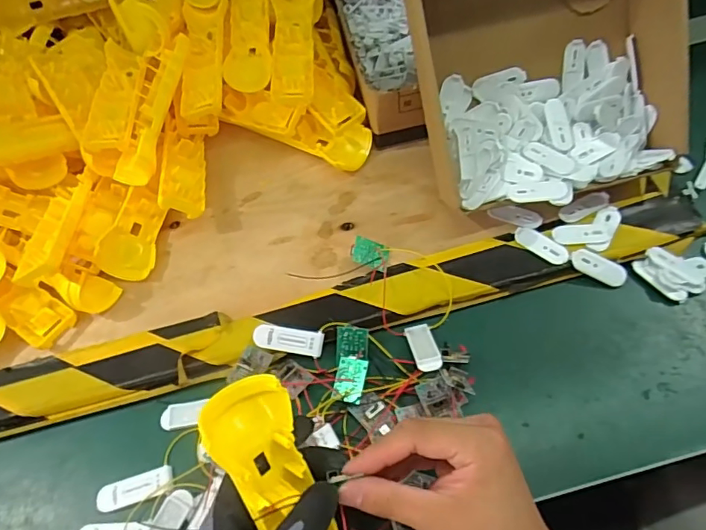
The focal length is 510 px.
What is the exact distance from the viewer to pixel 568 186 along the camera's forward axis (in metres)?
0.444

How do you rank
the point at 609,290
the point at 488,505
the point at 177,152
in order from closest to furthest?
the point at 488,505 < the point at 609,290 < the point at 177,152

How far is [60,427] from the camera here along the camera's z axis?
0.435 metres

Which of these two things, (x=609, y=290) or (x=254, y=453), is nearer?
(x=254, y=453)

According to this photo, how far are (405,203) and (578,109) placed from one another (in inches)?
7.05

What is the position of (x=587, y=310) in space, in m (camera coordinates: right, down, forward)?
(0.202, 0.039, 0.441)

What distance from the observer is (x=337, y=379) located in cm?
42.6

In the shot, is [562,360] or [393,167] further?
[393,167]

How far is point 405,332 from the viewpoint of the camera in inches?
17.46

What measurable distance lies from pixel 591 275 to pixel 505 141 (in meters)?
0.142

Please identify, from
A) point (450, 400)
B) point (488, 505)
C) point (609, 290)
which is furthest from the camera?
point (609, 290)

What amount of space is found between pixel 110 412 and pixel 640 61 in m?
0.560

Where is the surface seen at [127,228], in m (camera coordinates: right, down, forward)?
(-0.220, -0.035, 0.498)

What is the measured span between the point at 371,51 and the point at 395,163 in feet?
0.415

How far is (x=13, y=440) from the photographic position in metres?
0.437

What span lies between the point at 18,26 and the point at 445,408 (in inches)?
26.86

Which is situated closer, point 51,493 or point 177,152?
point 51,493

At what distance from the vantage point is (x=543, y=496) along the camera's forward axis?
37.0cm

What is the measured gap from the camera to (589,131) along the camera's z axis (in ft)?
1.542

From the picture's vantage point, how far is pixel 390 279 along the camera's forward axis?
0.458 m

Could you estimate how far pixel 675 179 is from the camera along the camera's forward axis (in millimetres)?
493

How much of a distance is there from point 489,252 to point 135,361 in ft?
1.084

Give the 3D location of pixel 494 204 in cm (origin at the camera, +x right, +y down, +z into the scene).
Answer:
(12.7, -5.4, 45.8)
